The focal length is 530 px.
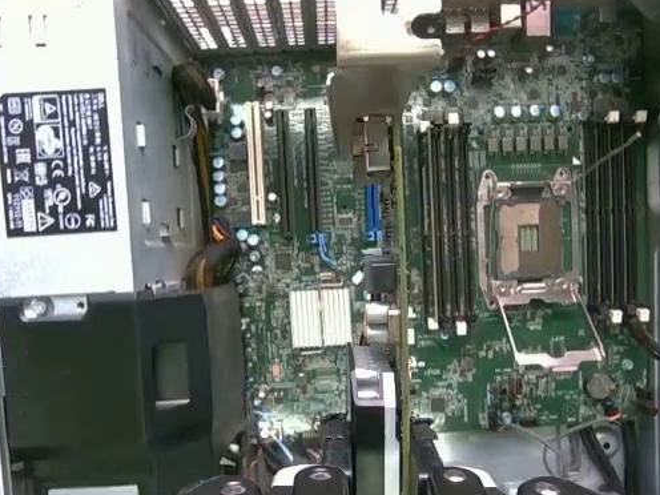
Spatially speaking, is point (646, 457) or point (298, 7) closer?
point (298, 7)

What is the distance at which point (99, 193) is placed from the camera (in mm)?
242

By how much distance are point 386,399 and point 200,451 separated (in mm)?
177

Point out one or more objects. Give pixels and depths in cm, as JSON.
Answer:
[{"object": "gpu", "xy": [373, 419], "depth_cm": 12.8}, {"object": "motherboard", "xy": [466, 385], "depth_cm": 38.8}]

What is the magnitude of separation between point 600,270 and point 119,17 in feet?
1.16

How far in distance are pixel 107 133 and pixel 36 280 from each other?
0.07m

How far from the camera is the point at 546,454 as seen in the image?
1.294 feet

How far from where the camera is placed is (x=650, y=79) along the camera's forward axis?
38.1 cm

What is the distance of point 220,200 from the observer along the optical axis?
379mm

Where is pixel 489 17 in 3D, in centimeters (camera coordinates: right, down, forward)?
(11.3, -16.2, 37.6)

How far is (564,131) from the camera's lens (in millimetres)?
387

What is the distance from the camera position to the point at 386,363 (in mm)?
143

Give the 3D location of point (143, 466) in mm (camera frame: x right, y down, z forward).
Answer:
(-90, 105, 246)

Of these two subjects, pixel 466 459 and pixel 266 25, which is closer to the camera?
pixel 266 25

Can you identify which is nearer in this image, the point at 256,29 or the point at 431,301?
the point at 256,29

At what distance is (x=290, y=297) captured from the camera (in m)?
0.38

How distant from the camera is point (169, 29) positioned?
0.33 metres

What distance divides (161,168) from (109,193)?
2.49 inches
